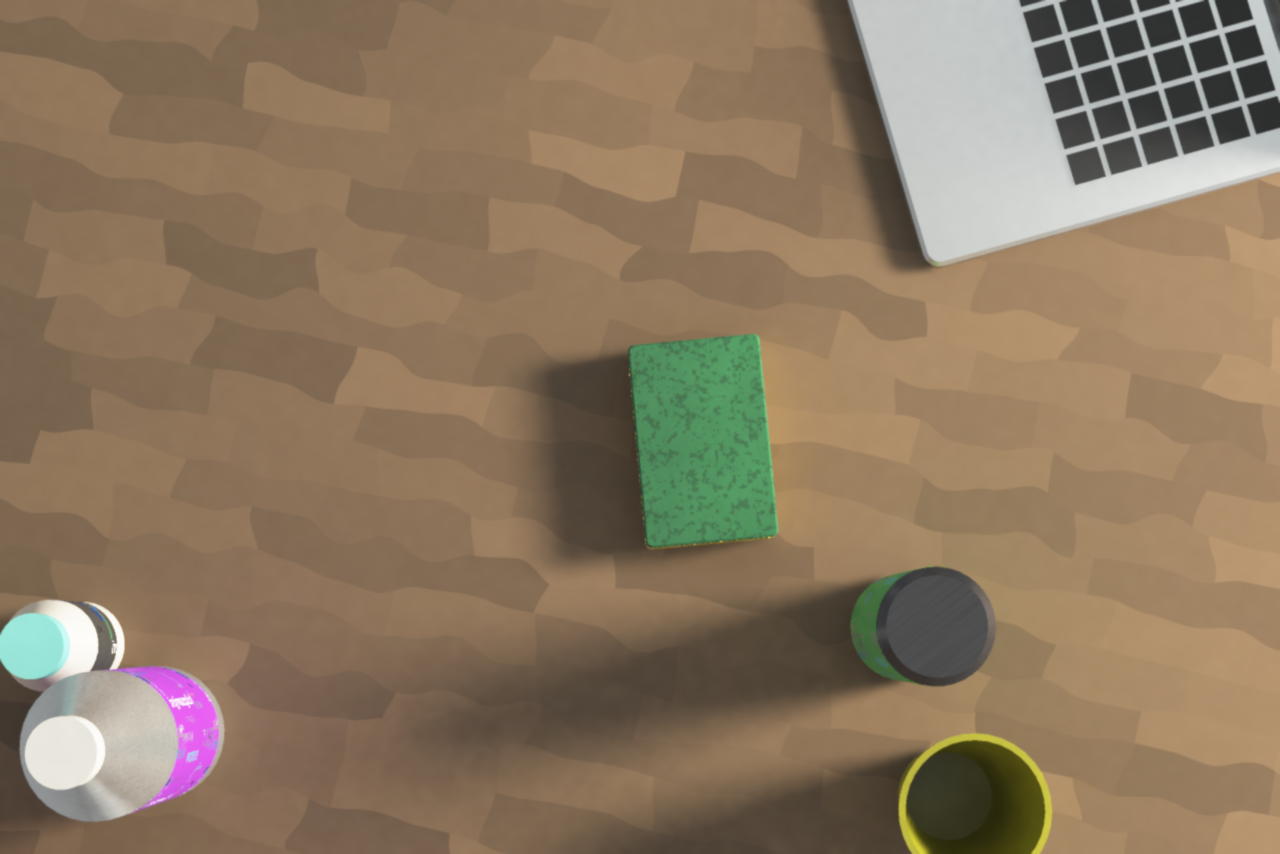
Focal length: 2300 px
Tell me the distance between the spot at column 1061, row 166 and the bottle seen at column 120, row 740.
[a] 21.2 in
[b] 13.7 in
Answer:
[a]
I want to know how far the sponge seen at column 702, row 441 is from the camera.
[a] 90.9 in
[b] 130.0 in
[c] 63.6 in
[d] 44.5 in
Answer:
[d]
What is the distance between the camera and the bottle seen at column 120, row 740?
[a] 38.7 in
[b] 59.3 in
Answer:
[a]
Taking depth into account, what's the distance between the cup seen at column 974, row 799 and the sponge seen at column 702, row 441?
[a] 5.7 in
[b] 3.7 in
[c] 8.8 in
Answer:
[c]
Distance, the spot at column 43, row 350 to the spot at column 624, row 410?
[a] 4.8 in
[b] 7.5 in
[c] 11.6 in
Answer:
[c]
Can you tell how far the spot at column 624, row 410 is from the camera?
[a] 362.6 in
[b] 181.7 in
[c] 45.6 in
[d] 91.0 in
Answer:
[c]
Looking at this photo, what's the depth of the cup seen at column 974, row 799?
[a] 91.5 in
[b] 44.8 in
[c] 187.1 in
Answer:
[b]
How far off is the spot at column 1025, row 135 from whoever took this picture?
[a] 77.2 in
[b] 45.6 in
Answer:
[b]
